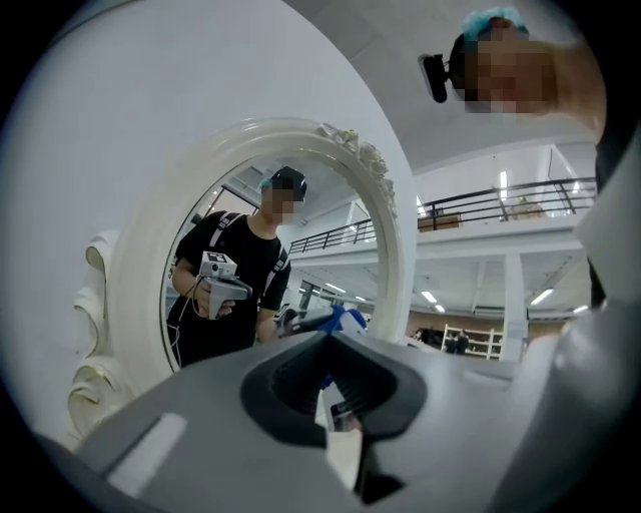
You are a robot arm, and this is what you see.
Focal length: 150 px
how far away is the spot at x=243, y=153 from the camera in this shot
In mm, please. About 193 millimetres
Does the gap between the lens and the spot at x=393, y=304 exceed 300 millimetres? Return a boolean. True
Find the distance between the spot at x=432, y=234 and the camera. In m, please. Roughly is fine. About 2.29 metres
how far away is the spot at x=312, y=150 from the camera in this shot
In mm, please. About 279 millimetres
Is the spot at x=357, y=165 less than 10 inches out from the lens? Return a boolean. False
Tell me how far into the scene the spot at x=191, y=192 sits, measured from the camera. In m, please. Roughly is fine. About 0.16 metres
